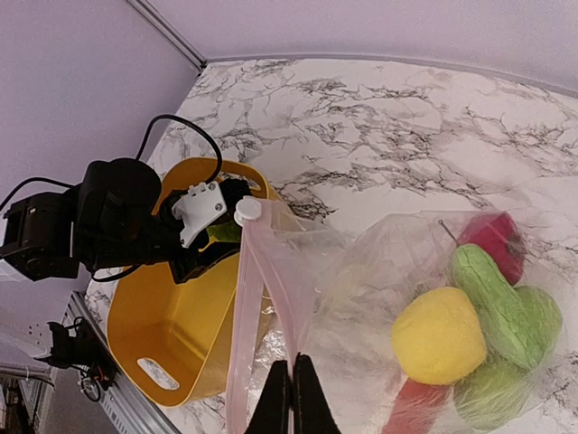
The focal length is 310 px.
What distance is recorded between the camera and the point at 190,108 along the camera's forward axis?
702 millimetres

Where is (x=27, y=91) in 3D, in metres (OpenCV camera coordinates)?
(-0.556, -0.268, 0.487)

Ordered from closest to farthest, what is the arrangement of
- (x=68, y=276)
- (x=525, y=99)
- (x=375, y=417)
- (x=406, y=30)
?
(x=68, y=276) → (x=375, y=417) → (x=525, y=99) → (x=406, y=30)

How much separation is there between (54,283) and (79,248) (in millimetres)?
598

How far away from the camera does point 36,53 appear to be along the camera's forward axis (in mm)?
473

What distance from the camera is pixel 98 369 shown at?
518 mm

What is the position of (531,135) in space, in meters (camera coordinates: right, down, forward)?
(0.329, -0.104, 0.309)

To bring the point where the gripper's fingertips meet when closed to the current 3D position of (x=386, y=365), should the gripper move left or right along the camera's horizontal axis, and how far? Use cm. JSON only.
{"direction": "right", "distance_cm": 11.9}

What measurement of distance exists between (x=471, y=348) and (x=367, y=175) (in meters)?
0.27

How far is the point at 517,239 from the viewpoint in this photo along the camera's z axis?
28.5 cm

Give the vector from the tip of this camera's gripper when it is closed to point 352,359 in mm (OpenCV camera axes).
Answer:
(83, 120, 244)

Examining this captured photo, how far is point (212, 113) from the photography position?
64.3cm

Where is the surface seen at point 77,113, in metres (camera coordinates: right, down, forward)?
(-0.480, -0.237, 0.599)

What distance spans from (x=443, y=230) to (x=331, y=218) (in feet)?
0.49

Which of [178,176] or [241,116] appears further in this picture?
[241,116]

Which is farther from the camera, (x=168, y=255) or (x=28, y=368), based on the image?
(x=28, y=368)

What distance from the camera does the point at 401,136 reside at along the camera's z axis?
406mm

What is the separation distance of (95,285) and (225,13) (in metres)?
0.69

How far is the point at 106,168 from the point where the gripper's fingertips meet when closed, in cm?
23.1

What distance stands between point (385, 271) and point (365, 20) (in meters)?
0.39

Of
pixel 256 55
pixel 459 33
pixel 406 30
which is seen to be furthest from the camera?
pixel 256 55

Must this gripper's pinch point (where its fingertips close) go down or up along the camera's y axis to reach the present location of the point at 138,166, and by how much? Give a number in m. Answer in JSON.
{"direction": "up", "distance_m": 0.095}

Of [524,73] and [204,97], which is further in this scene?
[204,97]

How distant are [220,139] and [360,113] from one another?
0.28 meters

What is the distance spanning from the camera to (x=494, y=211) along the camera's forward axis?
0.31 m

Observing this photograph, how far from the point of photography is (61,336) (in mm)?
486

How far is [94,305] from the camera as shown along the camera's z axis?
0.63 meters
